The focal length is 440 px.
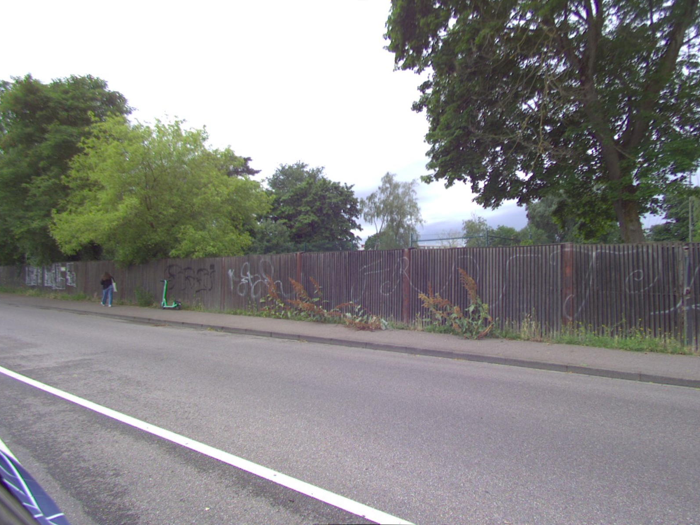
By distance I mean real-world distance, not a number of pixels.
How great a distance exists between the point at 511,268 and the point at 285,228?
63704 millimetres

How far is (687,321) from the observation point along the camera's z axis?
7.88 m

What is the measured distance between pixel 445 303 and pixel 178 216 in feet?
45.7

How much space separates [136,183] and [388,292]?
36.4 feet

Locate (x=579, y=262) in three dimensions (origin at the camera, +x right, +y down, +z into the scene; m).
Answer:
(4.79, 0.00, 8.95)

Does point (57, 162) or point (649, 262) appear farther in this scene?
point (57, 162)

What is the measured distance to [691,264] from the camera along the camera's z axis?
7813 millimetres

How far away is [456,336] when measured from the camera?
9842 millimetres

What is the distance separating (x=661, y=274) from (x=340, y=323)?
25.4ft

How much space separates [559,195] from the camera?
626 inches

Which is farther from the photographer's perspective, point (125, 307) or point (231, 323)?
point (125, 307)

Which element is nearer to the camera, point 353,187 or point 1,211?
point 1,211

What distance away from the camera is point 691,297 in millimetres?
7843

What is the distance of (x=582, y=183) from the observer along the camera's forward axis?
1558cm

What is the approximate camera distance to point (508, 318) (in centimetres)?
983

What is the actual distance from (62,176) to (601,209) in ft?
91.9

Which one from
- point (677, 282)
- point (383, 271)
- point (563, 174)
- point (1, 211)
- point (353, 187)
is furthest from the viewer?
point (353, 187)

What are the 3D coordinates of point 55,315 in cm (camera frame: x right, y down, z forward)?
(-1171, 205, 1781)

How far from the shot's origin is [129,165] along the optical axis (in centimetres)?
1734

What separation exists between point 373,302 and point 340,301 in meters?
1.16

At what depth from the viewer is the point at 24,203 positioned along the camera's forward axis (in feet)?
77.1

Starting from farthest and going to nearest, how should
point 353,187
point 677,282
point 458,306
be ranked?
point 353,187 → point 458,306 → point 677,282

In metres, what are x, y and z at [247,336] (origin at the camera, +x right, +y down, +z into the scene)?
(-2.61, 1.84, 11.29)
